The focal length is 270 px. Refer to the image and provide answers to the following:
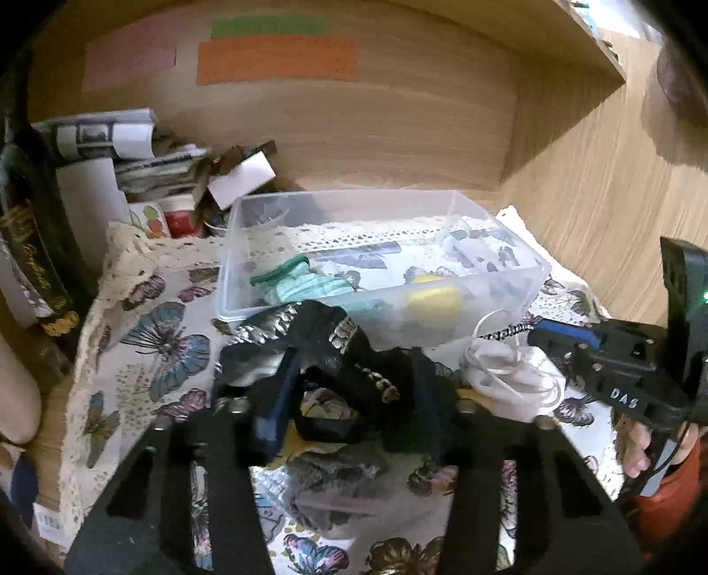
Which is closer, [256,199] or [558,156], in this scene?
[256,199]

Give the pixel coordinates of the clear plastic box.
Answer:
(500, 221)

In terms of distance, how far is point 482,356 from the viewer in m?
0.142

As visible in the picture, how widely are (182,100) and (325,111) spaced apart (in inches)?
7.46

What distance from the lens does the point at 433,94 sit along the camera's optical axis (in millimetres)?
326

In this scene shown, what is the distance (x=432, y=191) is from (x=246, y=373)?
0.911ft

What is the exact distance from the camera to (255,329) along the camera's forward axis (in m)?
0.121

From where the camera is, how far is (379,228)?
0.336 metres

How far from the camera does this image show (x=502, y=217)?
0.412m

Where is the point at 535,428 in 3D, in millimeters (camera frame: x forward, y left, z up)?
(61, -55, -43)

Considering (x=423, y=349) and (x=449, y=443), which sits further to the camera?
(x=423, y=349)

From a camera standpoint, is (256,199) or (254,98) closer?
(256,199)

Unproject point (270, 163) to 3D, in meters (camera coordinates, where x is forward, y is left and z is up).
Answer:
(0.327, 0.112, 0.164)

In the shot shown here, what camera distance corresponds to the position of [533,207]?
1.314 feet

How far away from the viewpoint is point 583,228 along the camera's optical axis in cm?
30.9

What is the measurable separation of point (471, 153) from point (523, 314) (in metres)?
0.318

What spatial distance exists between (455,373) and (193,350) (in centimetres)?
20.3

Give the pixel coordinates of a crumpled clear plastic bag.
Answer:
(336, 482)

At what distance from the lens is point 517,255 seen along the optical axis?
0.750ft
